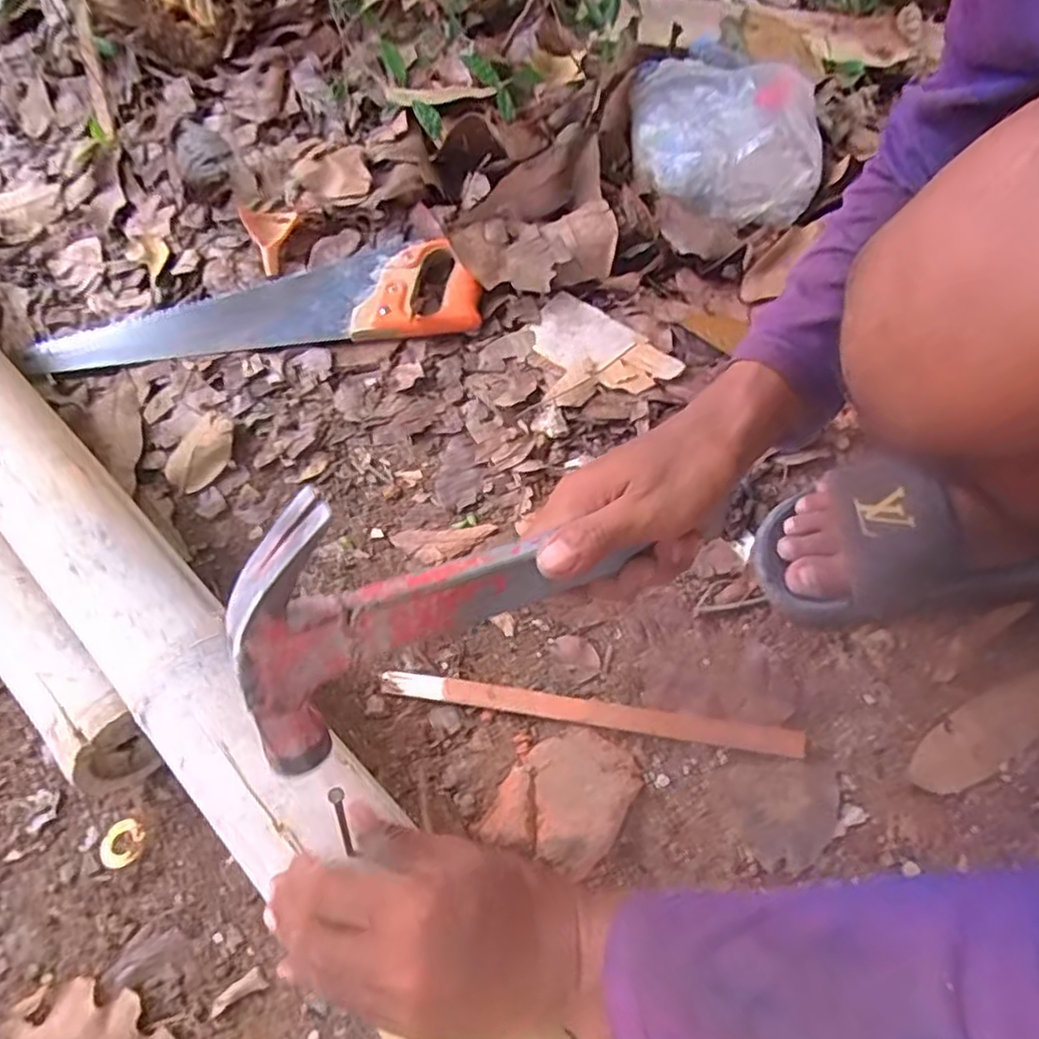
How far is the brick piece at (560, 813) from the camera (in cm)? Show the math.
Edge pixels: (598, 732), (534, 855)
True span ~ 9.5 cm
Span in the image = sqrt((598 - 534)**2 + (855 - 732)**2) = 139 px
Focal length ~ 680 px
Distance from the camera = focal length * true span / span in the image = 680 * 9.5 / 139 = 46.5 cm
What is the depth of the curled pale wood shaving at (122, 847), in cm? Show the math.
Edge pixels: (122, 819), (122, 869)
True span ~ 3.5 cm
Span in the image = 869 - 819 = 50 px
Distance from the camera = focal length * true span / span in the image = 680 * 3.5 / 50 = 47.6 cm
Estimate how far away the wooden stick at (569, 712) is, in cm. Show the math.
Edge pixels: (380, 682), (807, 745)
True span ~ 31.9 cm
Span in the image = sqrt((807 - 380)**2 + (745 - 682)**2) = 432 px
Distance from the camera = focal length * true span / span in the image = 680 * 31.9 / 432 = 50.2 cm
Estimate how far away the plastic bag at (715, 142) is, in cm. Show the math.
Edge pixels: (631, 142), (823, 142)
True span ~ 20.0 cm
Span in the image = 823 - 631 = 192 px
Distance from the camera = focal length * true span / span in the image = 680 * 20.0 / 192 = 70.8 cm
